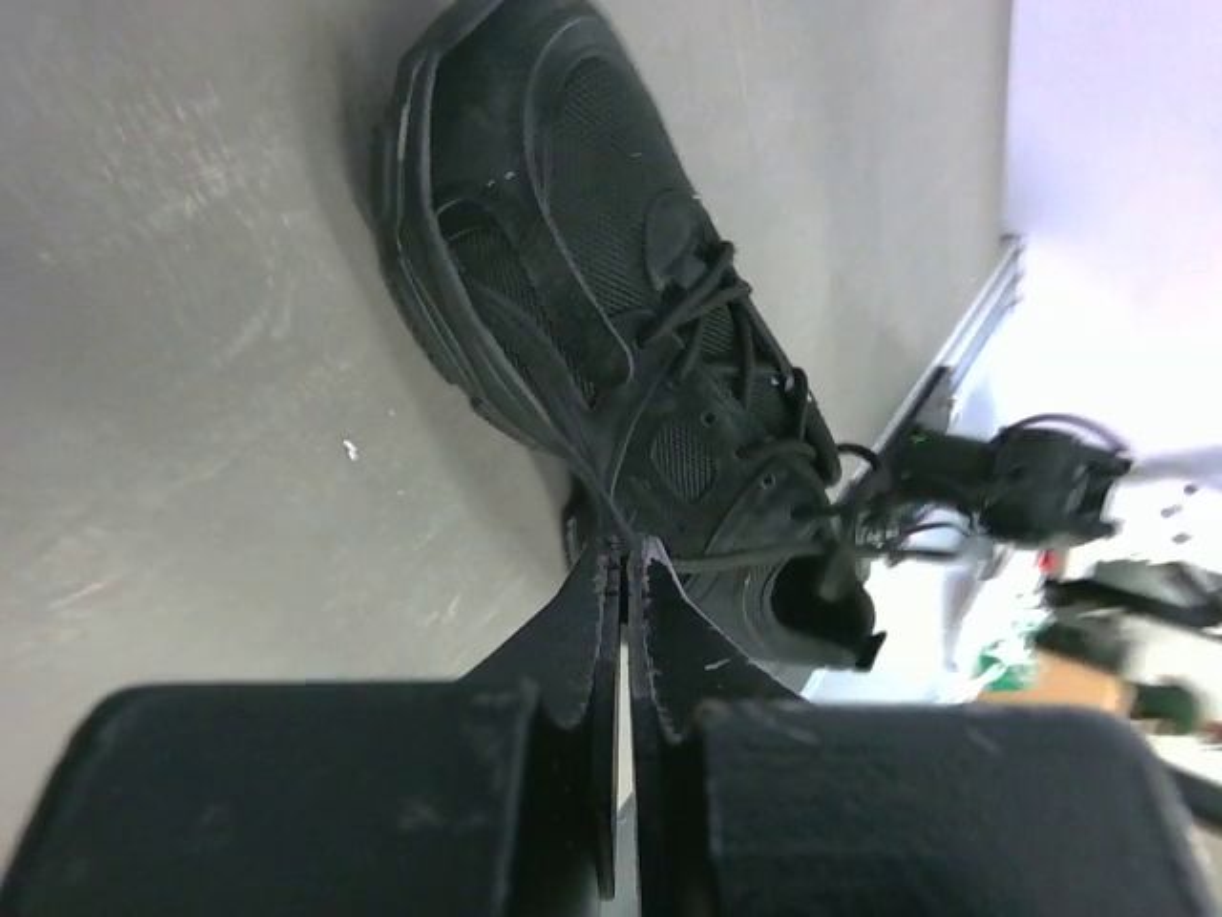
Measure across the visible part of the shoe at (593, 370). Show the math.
Real size: about 9.7 cm
Endpoints: (496, 425), (747, 286)
Apparent size = sqrt((747 - 496)^2 + (425 - 286)^2) = 287 px
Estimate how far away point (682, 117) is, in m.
0.315
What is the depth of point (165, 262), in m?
0.180
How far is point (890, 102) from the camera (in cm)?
46.5
